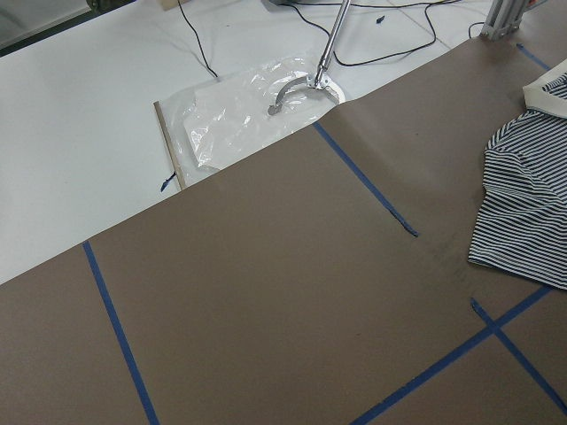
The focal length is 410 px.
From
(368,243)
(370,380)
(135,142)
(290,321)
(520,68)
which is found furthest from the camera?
(135,142)

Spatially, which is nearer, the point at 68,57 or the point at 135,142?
the point at 135,142

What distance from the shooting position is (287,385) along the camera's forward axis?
488mm

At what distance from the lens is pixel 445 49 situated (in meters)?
0.902

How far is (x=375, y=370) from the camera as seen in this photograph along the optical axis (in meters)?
0.489

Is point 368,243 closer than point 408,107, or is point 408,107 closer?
point 368,243

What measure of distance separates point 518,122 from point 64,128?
859 mm

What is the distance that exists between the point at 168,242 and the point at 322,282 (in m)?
0.228

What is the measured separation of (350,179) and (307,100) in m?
0.292

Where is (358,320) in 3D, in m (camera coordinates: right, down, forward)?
(0.094, 0.134, 0.519)

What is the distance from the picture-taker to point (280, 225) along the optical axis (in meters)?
0.596

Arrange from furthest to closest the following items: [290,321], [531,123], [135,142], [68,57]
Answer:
[68,57] > [135,142] > [531,123] > [290,321]

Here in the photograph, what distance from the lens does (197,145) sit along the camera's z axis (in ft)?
2.645

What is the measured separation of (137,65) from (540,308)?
91.2cm

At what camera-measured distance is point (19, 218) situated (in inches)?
29.91

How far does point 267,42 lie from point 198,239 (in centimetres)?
57.2

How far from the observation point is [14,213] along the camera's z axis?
0.766m

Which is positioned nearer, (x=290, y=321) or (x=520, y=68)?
(x=290, y=321)

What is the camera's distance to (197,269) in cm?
57.2

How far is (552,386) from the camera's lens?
465 mm

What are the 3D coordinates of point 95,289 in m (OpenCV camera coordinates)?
(-0.261, 0.103, 0.569)

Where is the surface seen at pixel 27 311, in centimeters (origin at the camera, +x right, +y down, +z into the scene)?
(-34.9, 13.2, 56.0)

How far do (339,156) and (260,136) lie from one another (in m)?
0.218
